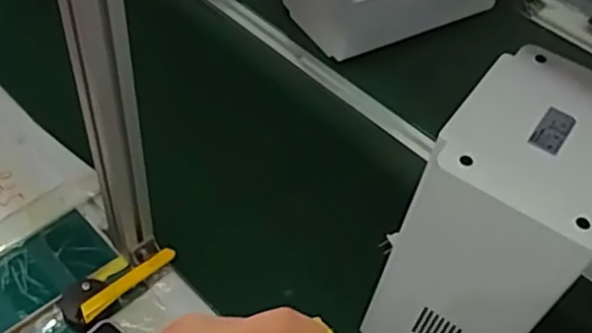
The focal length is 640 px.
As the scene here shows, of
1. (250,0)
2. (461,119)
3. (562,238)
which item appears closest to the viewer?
(562,238)

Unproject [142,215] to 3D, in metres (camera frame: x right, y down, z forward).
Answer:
(-0.184, 0.059, 0.755)

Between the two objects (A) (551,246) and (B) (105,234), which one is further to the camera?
(B) (105,234)

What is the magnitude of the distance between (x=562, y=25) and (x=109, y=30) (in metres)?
0.932

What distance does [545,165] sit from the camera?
20.14 inches

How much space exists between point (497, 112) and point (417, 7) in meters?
0.614

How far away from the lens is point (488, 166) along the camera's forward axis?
50.5 cm

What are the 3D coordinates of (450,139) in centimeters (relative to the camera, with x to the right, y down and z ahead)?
(12.2, -2.1, 51.6)

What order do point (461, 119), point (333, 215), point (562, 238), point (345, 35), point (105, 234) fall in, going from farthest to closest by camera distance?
point (345, 35)
point (333, 215)
point (105, 234)
point (461, 119)
point (562, 238)

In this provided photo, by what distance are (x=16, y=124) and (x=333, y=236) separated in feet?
1.624

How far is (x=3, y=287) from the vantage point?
0.768 meters

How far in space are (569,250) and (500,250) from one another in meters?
0.073

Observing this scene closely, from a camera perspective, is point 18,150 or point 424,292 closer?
point 424,292

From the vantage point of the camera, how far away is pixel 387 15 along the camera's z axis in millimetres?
1085

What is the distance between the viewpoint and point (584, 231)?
471 mm

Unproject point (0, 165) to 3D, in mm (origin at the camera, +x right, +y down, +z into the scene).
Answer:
(-413, -2, 875)

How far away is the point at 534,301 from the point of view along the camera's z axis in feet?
1.758

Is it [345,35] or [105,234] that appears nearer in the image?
[105,234]

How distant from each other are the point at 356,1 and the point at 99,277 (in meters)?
0.573

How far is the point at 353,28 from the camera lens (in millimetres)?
1072

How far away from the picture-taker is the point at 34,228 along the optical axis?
82.2 centimetres

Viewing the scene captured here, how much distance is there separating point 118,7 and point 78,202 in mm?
387

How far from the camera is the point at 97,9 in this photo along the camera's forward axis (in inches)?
21.22
